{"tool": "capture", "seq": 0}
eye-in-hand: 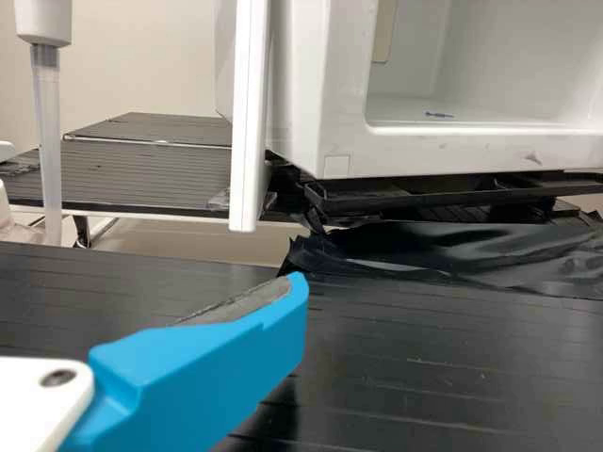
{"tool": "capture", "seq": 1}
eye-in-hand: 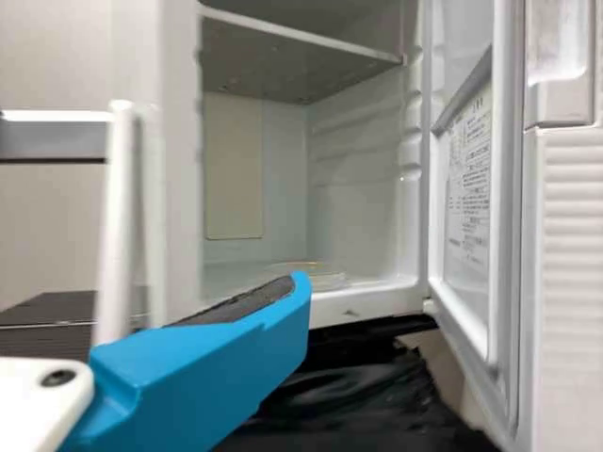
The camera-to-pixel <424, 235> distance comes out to 0.471 m.
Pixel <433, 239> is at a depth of 0.468 m.
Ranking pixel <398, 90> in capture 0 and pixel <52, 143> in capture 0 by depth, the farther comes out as pixel <398, 90> in capture 0.
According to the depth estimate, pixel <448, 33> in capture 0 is 0.527 m from the camera.
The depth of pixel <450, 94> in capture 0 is 0.525 m.
